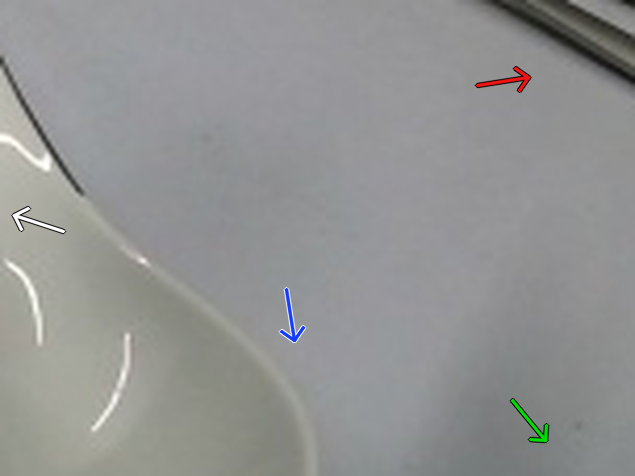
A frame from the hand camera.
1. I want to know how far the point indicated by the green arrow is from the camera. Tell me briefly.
148 mm, roughly.
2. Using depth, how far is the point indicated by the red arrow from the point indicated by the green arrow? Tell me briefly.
I get 82 mm.
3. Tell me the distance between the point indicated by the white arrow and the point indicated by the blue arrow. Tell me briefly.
About 49 mm.
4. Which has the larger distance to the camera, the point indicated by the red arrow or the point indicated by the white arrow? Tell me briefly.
It would be the point indicated by the red arrow.
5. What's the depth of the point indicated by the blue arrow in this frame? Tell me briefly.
Roughly 150 mm from the viewpoint.
